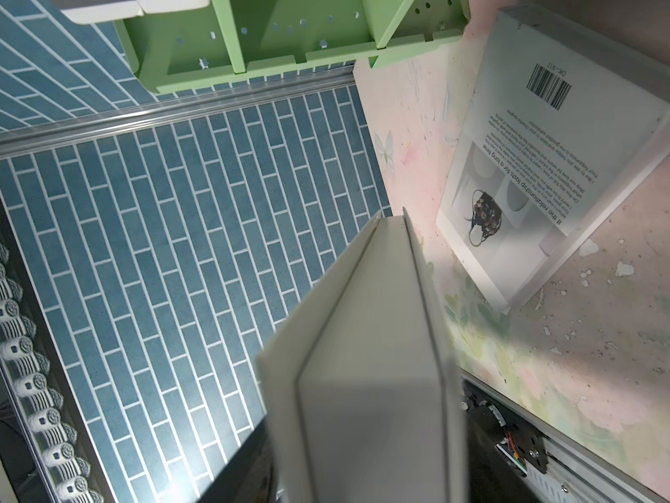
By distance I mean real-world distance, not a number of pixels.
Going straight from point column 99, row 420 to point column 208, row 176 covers fifty-eight centimetres.
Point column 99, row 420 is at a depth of sixty-nine centimetres.
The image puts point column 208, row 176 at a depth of seventy-four centimetres.
